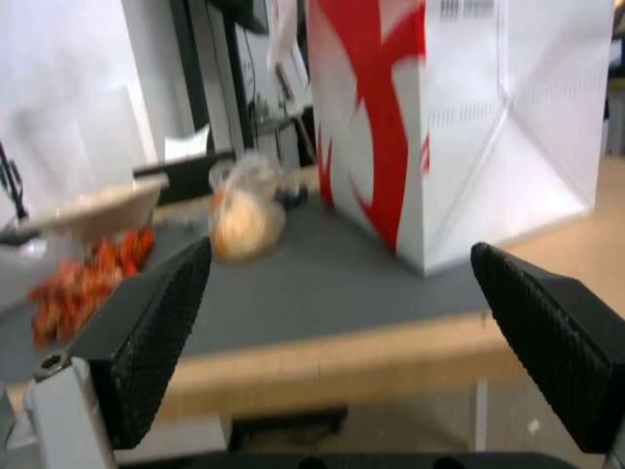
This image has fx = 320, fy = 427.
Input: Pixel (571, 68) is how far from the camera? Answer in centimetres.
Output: around 28.0 cm
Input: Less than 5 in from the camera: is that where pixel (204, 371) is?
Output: nope
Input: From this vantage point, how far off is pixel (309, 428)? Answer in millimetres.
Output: around 1174 mm
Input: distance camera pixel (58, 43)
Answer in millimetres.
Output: around 809 mm
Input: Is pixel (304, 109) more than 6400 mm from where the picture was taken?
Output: nope
